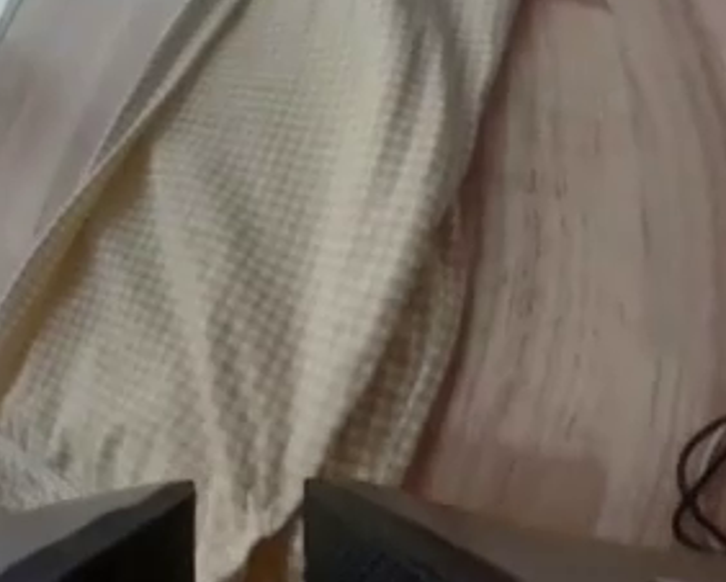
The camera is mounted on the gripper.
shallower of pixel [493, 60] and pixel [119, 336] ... Pixel [119, 336].
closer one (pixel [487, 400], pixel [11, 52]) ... Pixel [487, 400].
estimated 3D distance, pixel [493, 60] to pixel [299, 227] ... 0.13 meters.
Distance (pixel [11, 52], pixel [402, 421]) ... 0.44 meters.
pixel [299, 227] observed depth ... 0.17 meters.
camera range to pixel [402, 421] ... 0.15 meters.
